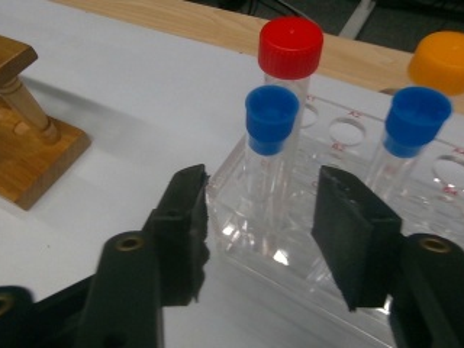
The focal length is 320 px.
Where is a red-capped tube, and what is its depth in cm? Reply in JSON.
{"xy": [289, 50], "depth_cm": 9.7}
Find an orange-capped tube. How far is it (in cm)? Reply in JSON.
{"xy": [450, 61], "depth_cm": 9.8}
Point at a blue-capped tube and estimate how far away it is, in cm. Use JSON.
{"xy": [268, 145], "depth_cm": 10.3}
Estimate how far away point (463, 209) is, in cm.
12.5
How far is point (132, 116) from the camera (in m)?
0.26
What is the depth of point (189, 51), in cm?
31.0
